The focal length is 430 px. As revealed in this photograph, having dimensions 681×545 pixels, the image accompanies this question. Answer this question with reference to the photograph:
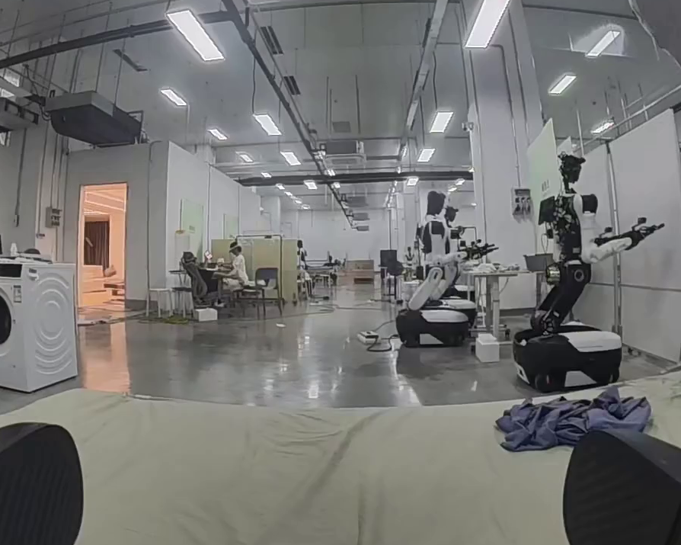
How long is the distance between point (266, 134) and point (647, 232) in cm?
697.0

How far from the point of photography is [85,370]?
10.242 ft

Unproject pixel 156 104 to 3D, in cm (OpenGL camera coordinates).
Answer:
(-349.1, 311.4, -725.9)

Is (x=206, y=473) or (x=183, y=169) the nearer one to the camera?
(x=206, y=473)

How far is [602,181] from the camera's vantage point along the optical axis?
3367 mm

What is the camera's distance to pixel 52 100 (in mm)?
5488

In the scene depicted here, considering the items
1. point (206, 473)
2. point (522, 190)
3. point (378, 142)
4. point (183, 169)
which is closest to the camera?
point (206, 473)

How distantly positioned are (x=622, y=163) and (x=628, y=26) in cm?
565.0

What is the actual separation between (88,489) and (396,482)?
20.13 inches

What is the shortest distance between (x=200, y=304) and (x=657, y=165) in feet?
20.232

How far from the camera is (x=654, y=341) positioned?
8.920ft

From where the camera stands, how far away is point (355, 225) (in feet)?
25.596

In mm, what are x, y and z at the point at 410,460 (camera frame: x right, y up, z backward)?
(133, -361, -779)

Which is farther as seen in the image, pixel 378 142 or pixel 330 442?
pixel 378 142

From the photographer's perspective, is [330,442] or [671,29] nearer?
[330,442]

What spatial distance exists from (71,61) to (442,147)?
721.9cm

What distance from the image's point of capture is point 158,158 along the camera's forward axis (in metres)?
6.810

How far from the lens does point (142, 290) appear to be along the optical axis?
22.312 ft

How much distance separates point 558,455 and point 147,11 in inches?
295.83

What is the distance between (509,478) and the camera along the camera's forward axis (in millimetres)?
659

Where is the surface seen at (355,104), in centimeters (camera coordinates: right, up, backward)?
(30.5, 328.1, -800.7)

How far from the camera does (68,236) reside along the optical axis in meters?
6.762

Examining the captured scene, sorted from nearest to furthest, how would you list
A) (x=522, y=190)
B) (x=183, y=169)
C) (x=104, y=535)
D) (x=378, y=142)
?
1. (x=104, y=535)
2. (x=522, y=190)
3. (x=183, y=169)
4. (x=378, y=142)
